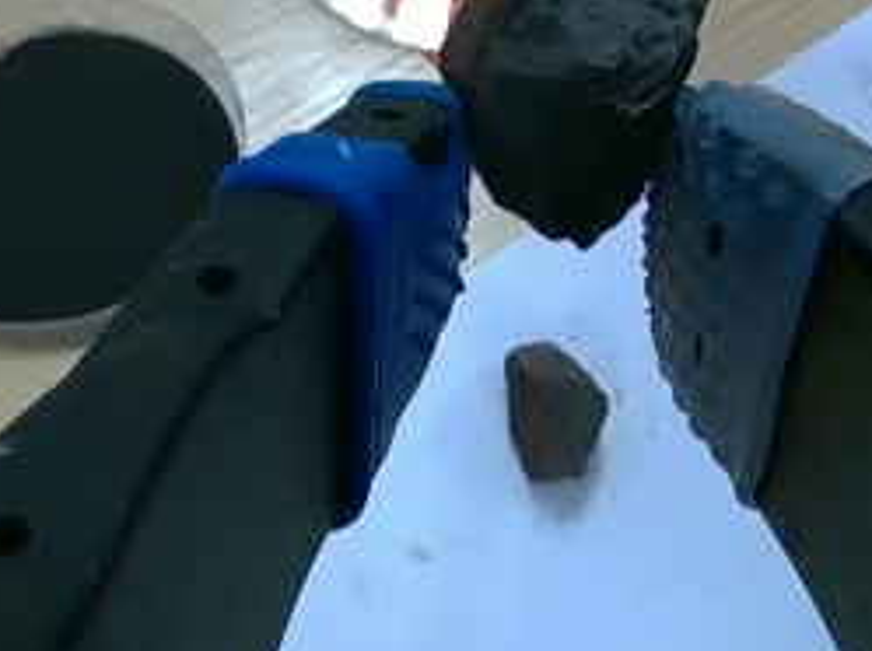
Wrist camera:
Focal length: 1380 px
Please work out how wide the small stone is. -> Approximately 0.8 in
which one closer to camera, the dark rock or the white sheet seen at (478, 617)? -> The dark rock
